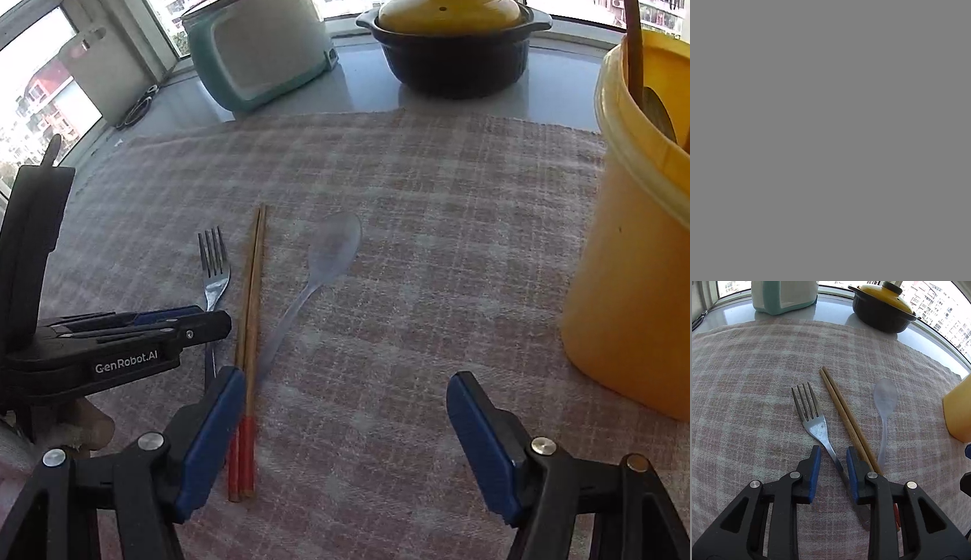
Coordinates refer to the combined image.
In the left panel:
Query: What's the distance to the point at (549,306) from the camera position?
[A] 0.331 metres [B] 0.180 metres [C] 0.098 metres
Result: [B]
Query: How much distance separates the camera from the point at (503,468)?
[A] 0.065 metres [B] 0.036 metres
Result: [A]
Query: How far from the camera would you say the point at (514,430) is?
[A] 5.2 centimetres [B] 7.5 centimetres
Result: [B]
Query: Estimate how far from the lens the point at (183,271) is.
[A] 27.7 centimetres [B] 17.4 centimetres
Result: [A]
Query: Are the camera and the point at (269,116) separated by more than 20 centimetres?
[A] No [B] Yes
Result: [B]
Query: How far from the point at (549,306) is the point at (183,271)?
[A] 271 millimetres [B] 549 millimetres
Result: [A]
